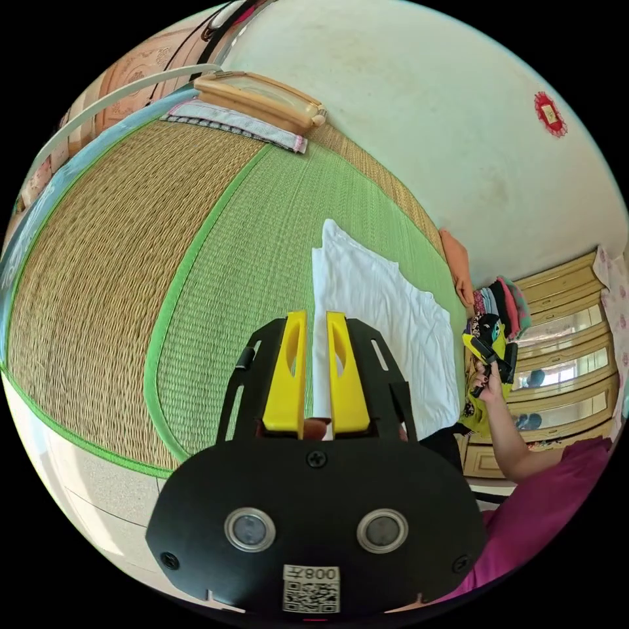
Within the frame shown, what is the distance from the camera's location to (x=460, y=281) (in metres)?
0.746

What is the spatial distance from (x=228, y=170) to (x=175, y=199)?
11.0 centimetres

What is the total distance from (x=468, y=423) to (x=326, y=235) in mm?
925

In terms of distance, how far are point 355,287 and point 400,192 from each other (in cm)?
65.4

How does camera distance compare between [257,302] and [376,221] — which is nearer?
[257,302]

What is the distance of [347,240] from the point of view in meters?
0.323

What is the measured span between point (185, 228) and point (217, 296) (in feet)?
0.333

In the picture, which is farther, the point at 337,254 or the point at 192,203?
the point at 337,254

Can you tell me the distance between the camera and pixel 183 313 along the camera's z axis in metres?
0.160

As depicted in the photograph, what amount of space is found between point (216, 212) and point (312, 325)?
0.668ft

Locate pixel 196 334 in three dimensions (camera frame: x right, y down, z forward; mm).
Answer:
(-120, 14, 162)

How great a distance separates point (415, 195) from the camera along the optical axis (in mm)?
730

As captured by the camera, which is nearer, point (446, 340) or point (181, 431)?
point (181, 431)

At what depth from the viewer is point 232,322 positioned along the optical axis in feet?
0.616

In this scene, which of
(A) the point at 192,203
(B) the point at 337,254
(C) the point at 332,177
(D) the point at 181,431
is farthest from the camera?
(C) the point at 332,177

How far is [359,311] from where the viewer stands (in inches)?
11.41

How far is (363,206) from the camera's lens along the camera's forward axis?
16.57 inches

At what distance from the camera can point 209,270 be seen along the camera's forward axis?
0.605 feet

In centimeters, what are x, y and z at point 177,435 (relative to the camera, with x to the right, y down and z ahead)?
(-13.2, 10.9, 12.4)

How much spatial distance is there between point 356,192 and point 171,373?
1.772ft

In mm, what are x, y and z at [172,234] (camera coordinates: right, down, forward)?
(-171, -102, 165)

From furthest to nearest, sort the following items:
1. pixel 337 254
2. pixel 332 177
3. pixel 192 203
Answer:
1. pixel 332 177
2. pixel 337 254
3. pixel 192 203

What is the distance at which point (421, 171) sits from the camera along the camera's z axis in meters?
0.595
